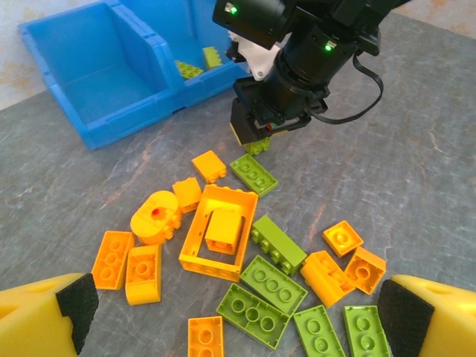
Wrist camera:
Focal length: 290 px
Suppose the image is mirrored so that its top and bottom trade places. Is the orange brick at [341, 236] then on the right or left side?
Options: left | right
right
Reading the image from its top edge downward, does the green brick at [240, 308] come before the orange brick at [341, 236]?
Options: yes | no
no
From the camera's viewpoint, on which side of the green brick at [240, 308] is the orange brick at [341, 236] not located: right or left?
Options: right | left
left
